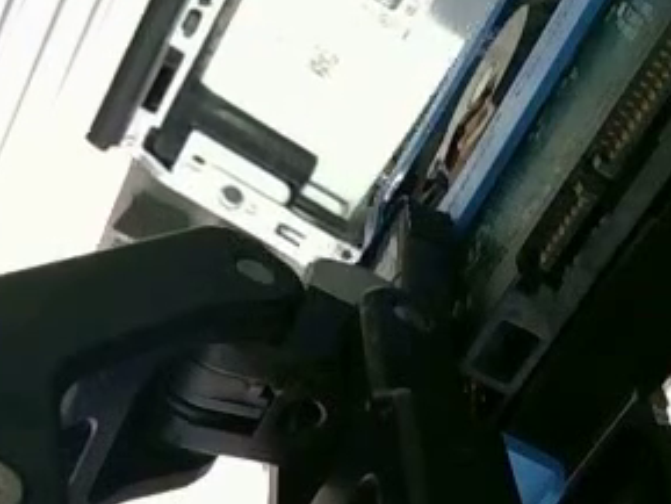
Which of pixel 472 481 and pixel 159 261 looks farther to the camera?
pixel 159 261

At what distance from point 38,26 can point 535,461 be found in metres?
0.467

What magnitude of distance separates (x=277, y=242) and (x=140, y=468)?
0.865 feet

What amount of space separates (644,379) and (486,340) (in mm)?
22

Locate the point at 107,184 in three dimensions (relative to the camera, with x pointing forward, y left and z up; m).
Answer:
(0.562, 0.131, 0.038)

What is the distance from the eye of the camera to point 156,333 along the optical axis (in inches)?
3.90

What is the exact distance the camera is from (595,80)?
12.8cm

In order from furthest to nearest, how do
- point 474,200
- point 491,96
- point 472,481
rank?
point 491,96 > point 474,200 > point 472,481

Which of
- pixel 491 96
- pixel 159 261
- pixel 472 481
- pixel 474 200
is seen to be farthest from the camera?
pixel 491 96

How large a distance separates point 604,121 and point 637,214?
0.013 meters

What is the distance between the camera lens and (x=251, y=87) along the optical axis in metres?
0.358

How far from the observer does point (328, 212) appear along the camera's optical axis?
374 mm

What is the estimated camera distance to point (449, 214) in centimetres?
16.3

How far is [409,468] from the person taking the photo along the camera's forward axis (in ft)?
0.286

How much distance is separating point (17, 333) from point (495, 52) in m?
0.136

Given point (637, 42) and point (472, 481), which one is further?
point (637, 42)

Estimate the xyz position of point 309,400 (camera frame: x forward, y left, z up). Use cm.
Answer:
(11.7, 0.3, -1.9)

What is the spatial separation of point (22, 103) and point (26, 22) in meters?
0.046

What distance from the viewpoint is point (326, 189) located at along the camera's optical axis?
1.221 feet

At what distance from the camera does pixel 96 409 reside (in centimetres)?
9.8

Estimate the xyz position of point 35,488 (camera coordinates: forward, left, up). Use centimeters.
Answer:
(7.4, 2.3, -1.9)

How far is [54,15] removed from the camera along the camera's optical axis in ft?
1.713

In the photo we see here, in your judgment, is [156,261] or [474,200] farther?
[474,200]
